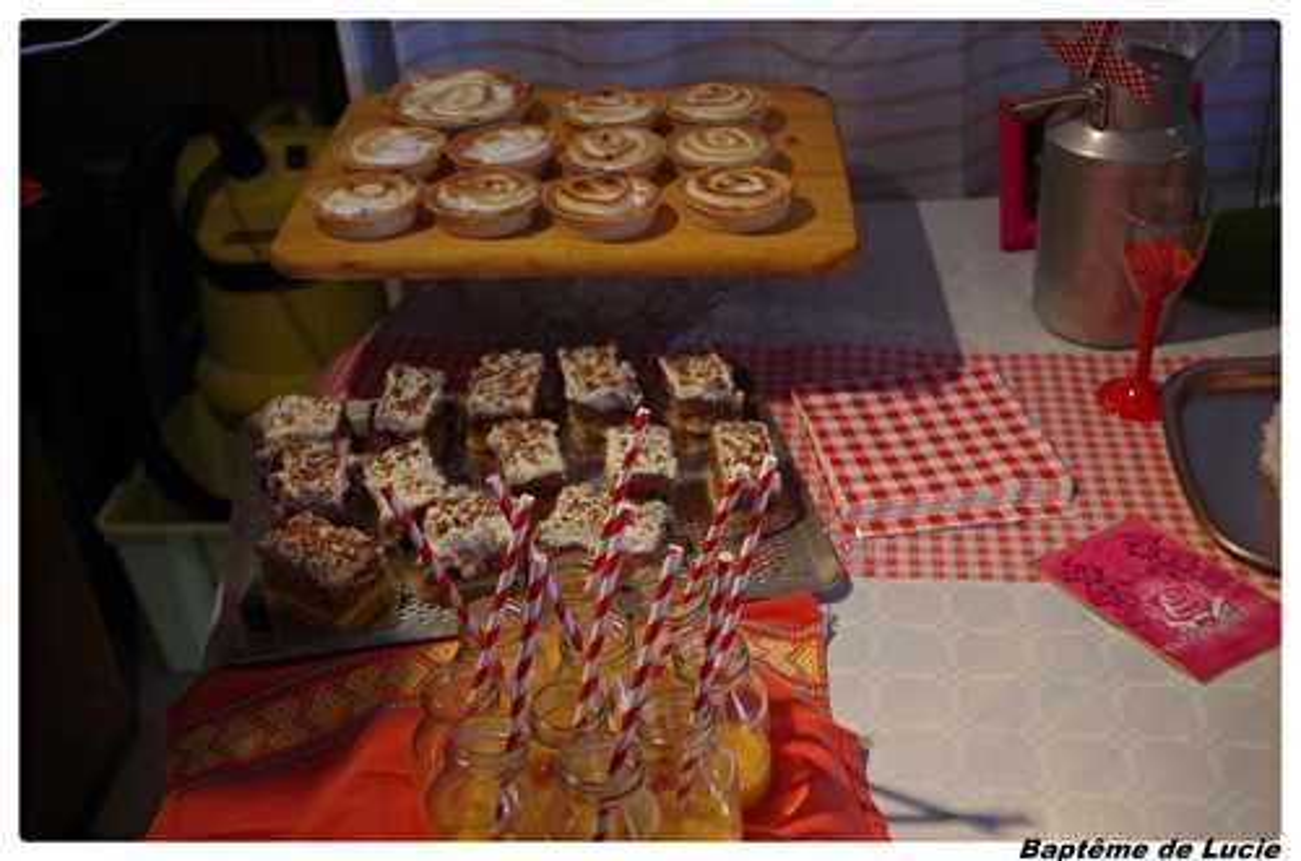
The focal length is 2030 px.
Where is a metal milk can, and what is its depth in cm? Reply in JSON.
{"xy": [1107, 188], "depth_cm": 142.3}
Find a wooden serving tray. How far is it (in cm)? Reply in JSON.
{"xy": [584, 258], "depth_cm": 142.5}
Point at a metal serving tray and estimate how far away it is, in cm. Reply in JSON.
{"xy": [430, 622], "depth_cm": 128.6}
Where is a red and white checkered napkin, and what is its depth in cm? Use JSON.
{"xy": [930, 453], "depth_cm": 139.9}
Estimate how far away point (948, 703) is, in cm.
121.5
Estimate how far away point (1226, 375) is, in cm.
145.4
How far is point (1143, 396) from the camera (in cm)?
143.7
